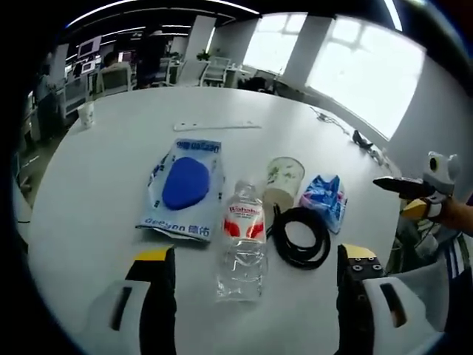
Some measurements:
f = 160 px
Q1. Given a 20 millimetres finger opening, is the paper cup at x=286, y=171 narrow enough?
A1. no

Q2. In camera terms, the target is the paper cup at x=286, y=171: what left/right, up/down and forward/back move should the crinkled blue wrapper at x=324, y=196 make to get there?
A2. left 98 millimetres, up 48 millimetres, back 51 millimetres

